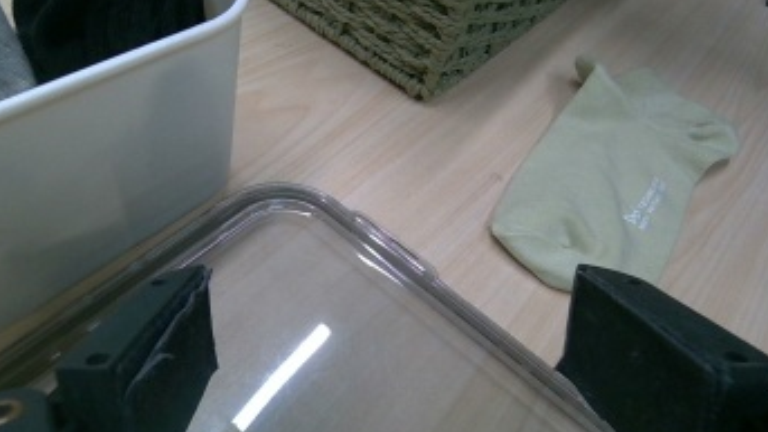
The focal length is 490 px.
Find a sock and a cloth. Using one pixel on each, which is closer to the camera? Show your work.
Sock: pixel (77, 27), depth ~ 12.8 cm
Cloth: pixel (594, 200), depth ~ 22.6 cm
Comparison: 12.8 < 22.6
Answer: sock
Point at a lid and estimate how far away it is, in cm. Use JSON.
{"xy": [384, 421], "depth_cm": 15.3}
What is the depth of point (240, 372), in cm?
15.3
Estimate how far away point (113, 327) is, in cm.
7.2
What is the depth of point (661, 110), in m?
0.278
